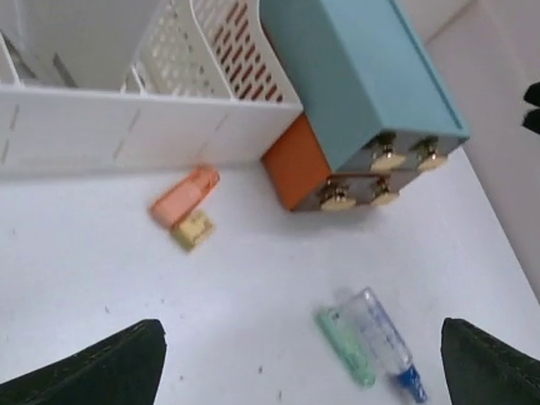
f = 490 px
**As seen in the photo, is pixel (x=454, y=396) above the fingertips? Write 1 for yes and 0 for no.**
0.

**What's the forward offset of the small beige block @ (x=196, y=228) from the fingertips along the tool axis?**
0.213 m forward.

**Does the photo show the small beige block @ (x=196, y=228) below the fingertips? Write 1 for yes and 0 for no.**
0.

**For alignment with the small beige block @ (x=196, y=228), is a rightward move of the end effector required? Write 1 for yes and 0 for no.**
0

